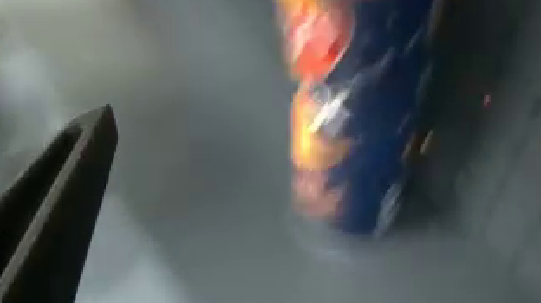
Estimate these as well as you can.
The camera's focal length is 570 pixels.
Find a blue chip can. Give the pixel, then the depth in millimeters. (363, 75), 215 mm
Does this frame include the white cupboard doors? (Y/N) N
